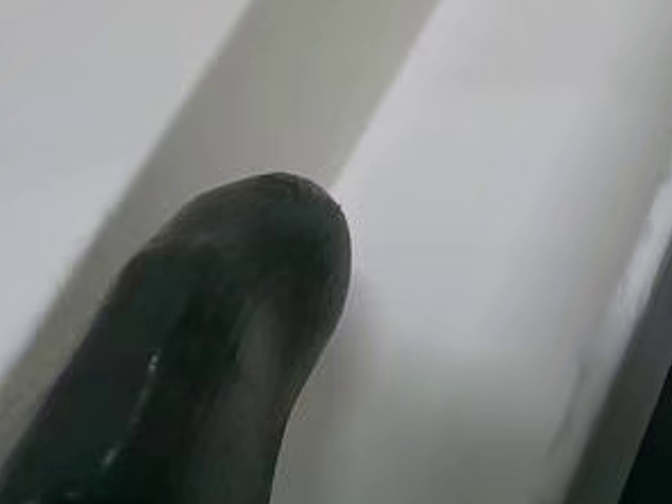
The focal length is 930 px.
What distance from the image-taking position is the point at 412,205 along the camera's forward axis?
0.440 feet

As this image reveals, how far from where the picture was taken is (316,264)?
0.09m

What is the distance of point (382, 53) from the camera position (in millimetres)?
145

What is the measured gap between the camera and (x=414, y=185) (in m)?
0.14

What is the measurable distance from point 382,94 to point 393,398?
0.169 feet

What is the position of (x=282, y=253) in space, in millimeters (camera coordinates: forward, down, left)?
(85, 0, 4)

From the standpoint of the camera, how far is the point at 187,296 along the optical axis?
2.85 inches

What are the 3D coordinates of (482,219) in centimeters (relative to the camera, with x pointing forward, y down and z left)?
(12.8, -0.5, -2.0)

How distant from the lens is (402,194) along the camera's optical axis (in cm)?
13.6

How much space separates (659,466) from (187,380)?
0.06m

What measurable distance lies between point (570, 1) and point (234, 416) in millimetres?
98

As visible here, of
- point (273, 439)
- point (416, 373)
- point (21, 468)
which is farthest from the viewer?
point (416, 373)

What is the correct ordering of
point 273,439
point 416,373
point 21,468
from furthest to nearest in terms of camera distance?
point 416,373, point 273,439, point 21,468

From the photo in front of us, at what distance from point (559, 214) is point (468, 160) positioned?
1.8cm

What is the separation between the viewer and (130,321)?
0.07m

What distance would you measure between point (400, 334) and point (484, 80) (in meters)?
0.04

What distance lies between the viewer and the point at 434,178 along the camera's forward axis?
135mm

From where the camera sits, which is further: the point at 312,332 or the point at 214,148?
the point at 214,148

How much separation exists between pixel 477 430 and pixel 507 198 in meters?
0.03

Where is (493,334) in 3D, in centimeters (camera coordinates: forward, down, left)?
(11.8, 1.1, -2.0)

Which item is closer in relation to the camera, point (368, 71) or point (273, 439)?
point (273, 439)

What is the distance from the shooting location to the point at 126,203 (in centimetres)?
10.8

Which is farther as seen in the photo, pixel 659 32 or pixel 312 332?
pixel 659 32
